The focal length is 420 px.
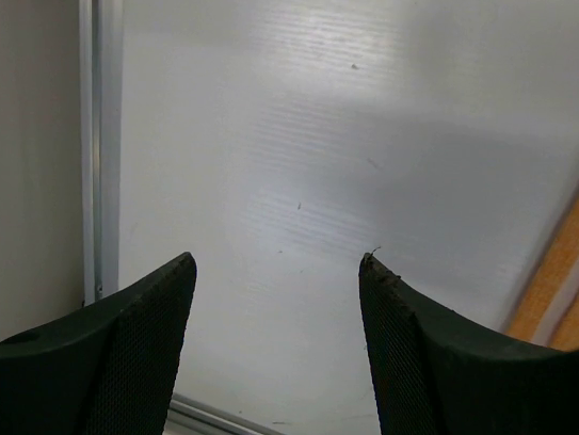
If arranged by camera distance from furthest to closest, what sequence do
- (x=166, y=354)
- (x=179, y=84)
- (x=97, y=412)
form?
(x=179, y=84), (x=166, y=354), (x=97, y=412)

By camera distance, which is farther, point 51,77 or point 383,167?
point 51,77

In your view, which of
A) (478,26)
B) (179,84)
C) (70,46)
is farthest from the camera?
(70,46)

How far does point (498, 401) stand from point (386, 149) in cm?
20.4

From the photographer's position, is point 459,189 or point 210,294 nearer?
point 459,189

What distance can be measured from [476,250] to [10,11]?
0.32 m

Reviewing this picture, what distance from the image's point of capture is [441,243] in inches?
10.01

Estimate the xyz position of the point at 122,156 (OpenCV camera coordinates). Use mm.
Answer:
(-119, -44, 297)

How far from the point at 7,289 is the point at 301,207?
234mm

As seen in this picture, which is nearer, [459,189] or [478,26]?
[478,26]

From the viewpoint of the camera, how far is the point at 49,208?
0.33 meters

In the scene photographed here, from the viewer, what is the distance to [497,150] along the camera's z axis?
0.23 meters

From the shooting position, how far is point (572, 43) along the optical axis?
200mm

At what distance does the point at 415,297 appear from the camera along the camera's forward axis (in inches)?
4.00

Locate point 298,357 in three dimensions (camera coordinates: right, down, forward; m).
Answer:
(0.006, 0.106, 0.318)

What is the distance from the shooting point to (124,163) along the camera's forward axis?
0.979ft

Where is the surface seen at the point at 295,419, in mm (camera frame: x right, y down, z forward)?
(5, 165, 343)

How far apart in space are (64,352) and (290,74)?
208 millimetres

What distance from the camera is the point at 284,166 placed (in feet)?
0.87

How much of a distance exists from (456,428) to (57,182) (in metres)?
0.34

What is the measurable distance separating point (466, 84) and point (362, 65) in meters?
0.06

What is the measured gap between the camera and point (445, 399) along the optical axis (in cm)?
6.6

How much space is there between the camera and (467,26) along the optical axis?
8.25 inches
